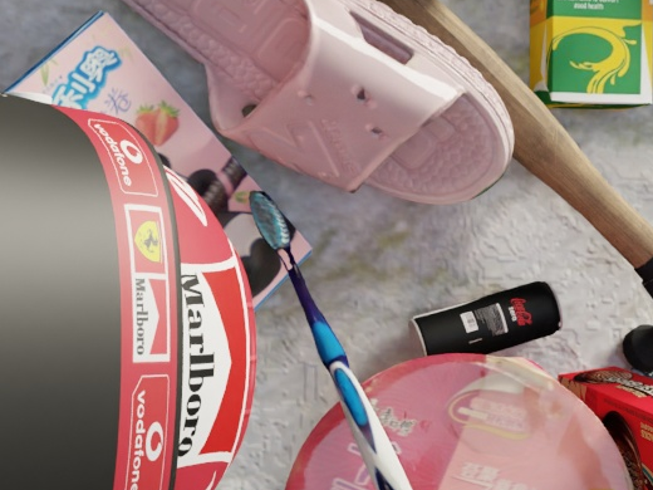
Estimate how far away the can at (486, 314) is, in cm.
63.6
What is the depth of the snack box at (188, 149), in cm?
55.9
